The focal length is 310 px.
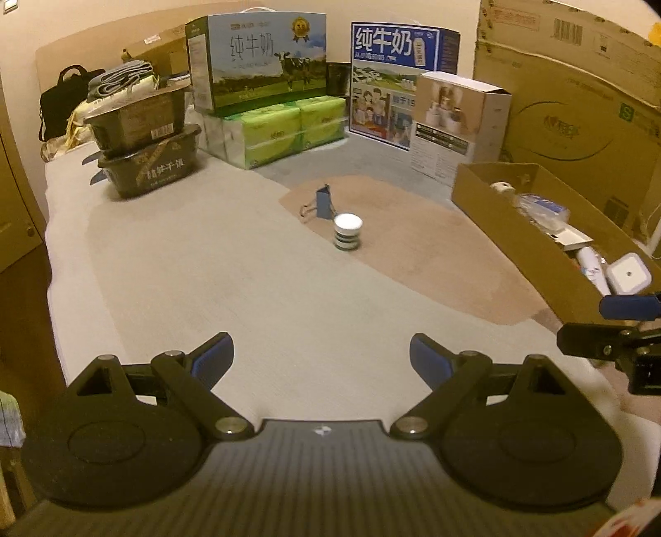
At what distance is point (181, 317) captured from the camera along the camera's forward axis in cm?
28.0

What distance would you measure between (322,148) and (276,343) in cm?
46.8

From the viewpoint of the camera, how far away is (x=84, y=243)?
0.371 m

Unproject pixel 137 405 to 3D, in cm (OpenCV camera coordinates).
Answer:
(-4.5, 3.5, 5.8)

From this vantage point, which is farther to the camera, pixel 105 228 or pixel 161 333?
pixel 105 228

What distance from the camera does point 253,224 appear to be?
1.310 ft

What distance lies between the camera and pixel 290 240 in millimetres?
372

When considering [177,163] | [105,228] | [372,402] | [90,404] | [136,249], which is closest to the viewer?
[90,404]

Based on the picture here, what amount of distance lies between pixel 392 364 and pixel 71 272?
42.2 centimetres

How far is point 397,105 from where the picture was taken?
1.876 ft

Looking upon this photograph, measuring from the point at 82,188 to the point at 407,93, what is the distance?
0.739 metres

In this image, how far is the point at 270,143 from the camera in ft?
1.716

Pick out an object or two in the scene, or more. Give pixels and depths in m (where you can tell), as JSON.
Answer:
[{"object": "blue binder clip", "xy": [323, 203], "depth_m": 0.395}, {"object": "white carton", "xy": [458, 124], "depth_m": 0.422}, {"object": "small white-lidded jar", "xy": [347, 232], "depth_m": 0.341}, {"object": "large cardboard box", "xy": [578, 103]}]

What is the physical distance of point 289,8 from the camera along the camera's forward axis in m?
1.302

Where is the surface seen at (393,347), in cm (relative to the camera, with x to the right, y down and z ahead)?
(6.2, 7.5, 25.8)

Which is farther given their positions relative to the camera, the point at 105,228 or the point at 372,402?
the point at 105,228

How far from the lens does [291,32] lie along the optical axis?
47.9 cm
